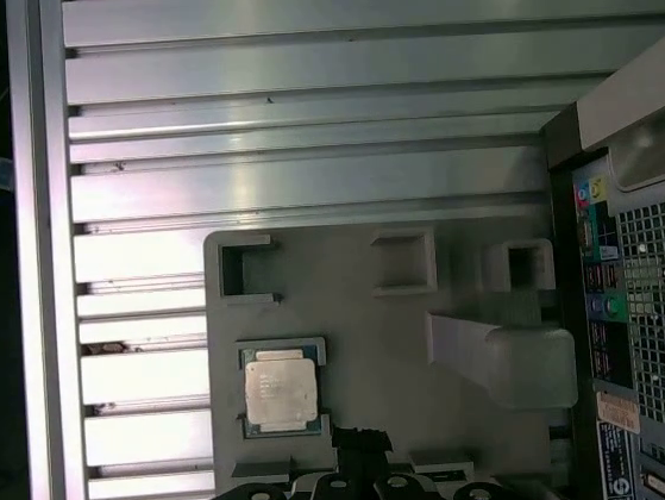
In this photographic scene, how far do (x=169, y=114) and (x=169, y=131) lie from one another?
0.44 inches

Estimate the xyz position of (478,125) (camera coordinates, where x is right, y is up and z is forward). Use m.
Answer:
(0.099, 0.084, 0.322)

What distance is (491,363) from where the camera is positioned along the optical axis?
0.567ft

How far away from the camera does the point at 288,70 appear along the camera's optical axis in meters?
0.322

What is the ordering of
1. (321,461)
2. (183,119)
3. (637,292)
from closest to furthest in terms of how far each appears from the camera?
(637,292)
(321,461)
(183,119)

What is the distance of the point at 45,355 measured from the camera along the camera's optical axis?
301 millimetres

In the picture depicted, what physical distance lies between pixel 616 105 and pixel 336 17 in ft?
0.615

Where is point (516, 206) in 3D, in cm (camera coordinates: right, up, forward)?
(12.4, 2.9, 31.9)

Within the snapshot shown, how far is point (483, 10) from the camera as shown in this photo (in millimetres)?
329

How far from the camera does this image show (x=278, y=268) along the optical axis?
0.997 ft

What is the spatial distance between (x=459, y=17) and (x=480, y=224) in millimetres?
144

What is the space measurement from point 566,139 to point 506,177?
0.047 meters

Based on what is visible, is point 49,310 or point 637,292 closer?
point 637,292

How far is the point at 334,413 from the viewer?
0.297 meters

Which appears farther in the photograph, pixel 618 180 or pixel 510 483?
pixel 510 483

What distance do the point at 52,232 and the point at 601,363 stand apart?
14.10 inches

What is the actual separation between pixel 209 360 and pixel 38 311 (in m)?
0.118

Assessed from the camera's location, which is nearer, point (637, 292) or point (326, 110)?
point (637, 292)

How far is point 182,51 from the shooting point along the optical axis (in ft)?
1.054

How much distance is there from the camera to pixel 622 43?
0.329 m

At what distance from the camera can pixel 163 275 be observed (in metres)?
0.308

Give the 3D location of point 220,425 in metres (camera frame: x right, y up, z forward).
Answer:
(-0.071, -0.111, 0.294)

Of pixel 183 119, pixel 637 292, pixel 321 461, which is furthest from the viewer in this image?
pixel 183 119
